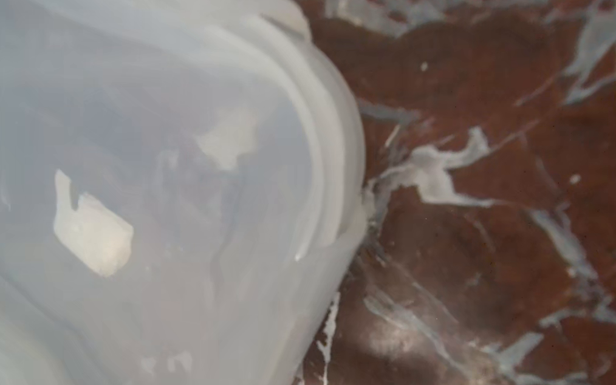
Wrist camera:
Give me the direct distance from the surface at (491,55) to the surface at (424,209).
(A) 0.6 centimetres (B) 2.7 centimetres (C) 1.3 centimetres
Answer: B
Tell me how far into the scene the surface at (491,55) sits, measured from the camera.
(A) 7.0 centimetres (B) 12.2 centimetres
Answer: A
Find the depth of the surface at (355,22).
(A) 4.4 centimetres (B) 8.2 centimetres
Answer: B
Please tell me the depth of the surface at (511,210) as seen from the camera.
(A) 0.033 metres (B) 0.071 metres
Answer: B
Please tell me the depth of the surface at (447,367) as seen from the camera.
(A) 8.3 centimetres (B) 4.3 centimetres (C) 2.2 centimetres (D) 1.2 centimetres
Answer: A
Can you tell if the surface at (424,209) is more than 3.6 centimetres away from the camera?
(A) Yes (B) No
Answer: A
